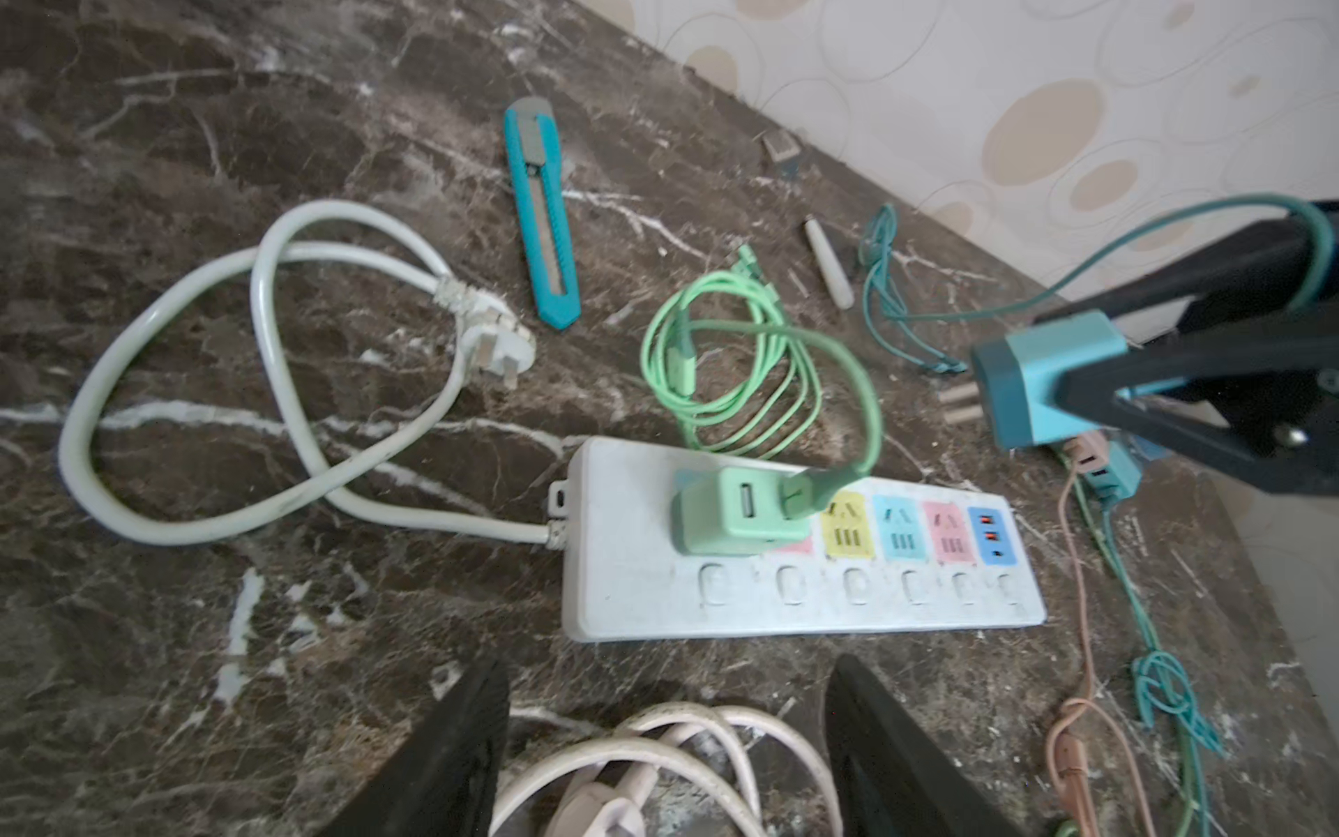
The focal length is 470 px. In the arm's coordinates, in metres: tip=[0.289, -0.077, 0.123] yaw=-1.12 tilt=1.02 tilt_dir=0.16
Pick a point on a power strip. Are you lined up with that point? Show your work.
Power strip: pixel (796, 601)
Spot straight below the gripper: (532, 688)
Error right in the picture ≈ 0.110 m
Error up in the picture ≈ 0.032 m
Picture right, in the arm's axes = (cos(yaw), sin(yaw)) = (cos(-1.12), sin(-1.12)) = (0.436, -0.900)
Picture up, in the arm's axes = (-sin(yaw), cos(yaw)) = (0.900, 0.436)
Move = error right × picture right + error up × picture up = 0.110 × (0.436, -0.900) + 0.032 × (0.900, 0.436) = (0.077, -0.085) m
Target = tip + move = (0.289, -0.077) + (0.077, -0.085) = (0.366, -0.162) m
Length of the move = √(0.077² + (-0.085)²) = 0.115 m
Lined up (within 0.02 m)? 0.115 ≥ 0.02, so no
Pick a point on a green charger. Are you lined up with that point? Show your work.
Green charger: pixel (730, 507)
Spot straight below the gripper: (532, 688)
Error right in the picture ≈ 0.048 m
Error up in the picture ≈ 0.053 m
Picture right, in the arm's axes = (cos(yaw), sin(yaw)) = (cos(-1.12), sin(-1.12)) = (0.436, -0.900)
Picture up, in the arm's axes = (-sin(yaw), cos(yaw)) = (0.900, 0.436)
Move = error right × picture right + error up × picture up = 0.048 × (0.436, -0.900) + 0.053 × (0.900, 0.436) = (0.069, -0.020) m
Target = tip + move = (0.289, -0.077) + (0.069, -0.020) = (0.358, -0.097) m
Length of the move = √(0.069² + (-0.020)²) = 0.072 m
Lined up (within 0.02 m)? 0.072 ≥ 0.02, so no
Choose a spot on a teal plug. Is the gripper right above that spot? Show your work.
Teal plug: pixel (1044, 385)
Spot straight below the gripper: (532, 688)
Error right in the picture ≈ 0.152 m
Error up in the picture ≈ 0.094 m
Picture right, in the arm's axes = (cos(yaw), sin(yaw)) = (cos(-1.12), sin(-1.12)) = (0.436, -0.900)
Picture up, in the arm's axes = (-sin(yaw), cos(yaw)) = (0.900, 0.436)
Move = error right × picture right + error up × picture up = 0.152 × (0.436, -0.900) + 0.094 × (0.900, 0.436) = (0.151, -0.096) m
Target = tip + move = (0.289, -0.077) + (0.151, -0.096) = (0.440, -0.173) m
Length of the move = √(0.151² + (-0.096)²) = 0.179 m
Lined up (within 0.02 m)? 0.179 ≥ 0.02, so no
